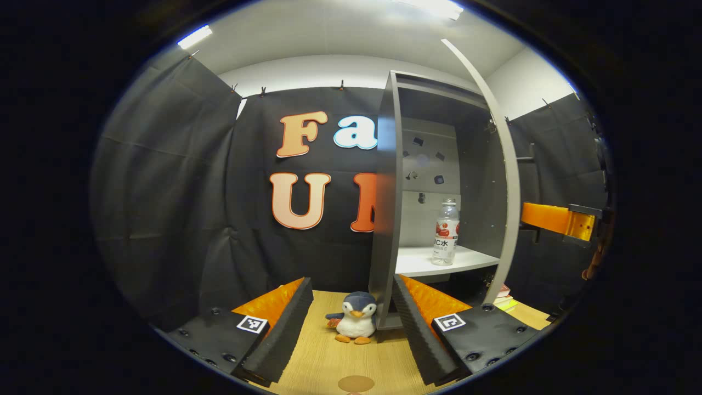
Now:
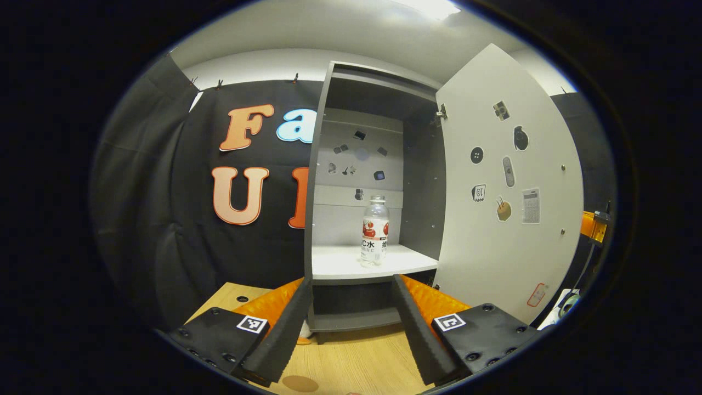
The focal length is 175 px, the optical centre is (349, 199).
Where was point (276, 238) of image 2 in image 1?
[337, 242]
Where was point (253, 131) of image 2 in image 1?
[310, 138]
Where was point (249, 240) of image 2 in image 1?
[309, 243]
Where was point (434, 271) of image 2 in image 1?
[494, 267]
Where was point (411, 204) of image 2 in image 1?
[469, 206]
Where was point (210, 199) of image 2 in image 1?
[268, 205]
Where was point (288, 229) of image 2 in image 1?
[350, 233]
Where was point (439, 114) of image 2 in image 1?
[491, 121]
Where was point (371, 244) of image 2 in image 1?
[444, 243]
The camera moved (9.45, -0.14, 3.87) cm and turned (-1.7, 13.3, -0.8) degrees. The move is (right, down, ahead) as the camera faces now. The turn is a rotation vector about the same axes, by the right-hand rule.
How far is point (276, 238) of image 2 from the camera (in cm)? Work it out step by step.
In image 1: (337, 242)
Lens distortion: too large to triangulate
Estimated depth ~ 73.0 cm
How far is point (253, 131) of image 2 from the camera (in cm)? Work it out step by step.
In image 1: (310, 138)
Lens distortion: too large to triangulate
Estimated depth ~ 72.3 cm
